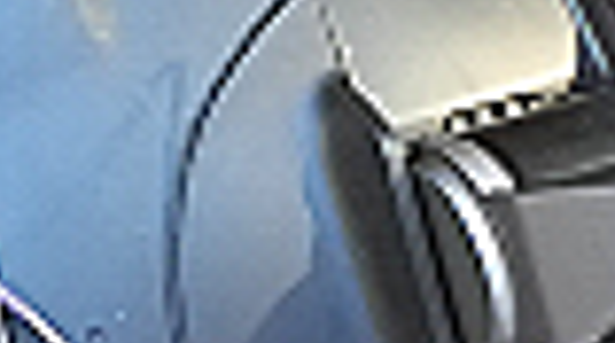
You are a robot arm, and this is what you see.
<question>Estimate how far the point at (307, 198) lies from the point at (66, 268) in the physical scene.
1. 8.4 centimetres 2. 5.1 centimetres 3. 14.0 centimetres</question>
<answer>3</answer>
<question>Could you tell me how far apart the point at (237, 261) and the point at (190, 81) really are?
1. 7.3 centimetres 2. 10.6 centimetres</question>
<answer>2</answer>
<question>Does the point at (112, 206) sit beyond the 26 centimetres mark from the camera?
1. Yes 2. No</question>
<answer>1</answer>
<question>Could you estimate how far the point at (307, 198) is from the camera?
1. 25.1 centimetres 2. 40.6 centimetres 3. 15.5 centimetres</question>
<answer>2</answer>
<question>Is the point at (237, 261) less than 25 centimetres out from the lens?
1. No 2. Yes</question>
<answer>1</answer>
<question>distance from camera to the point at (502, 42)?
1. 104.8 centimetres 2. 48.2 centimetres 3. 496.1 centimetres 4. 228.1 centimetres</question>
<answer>2</answer>
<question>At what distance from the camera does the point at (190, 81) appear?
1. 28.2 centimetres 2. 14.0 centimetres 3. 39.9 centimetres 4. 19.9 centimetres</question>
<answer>3</answer>
